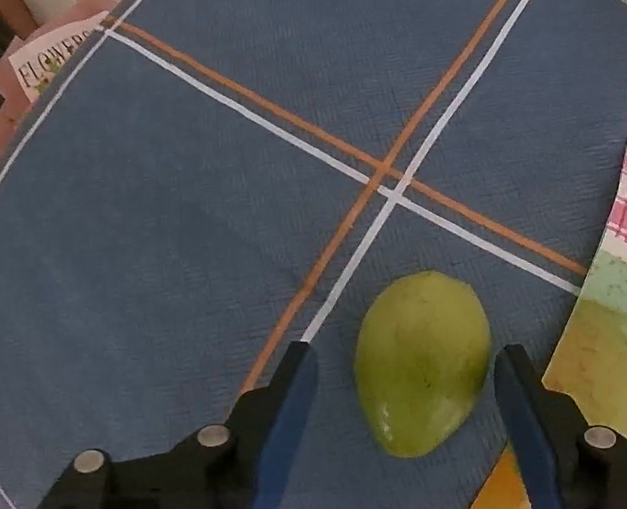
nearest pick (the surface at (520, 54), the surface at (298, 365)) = surface at (298, 365)
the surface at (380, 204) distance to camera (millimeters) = 150
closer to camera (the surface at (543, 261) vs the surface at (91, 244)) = surface at (543, 261)
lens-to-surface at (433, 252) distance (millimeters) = 141
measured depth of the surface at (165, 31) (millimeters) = 200
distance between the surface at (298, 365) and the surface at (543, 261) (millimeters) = 89
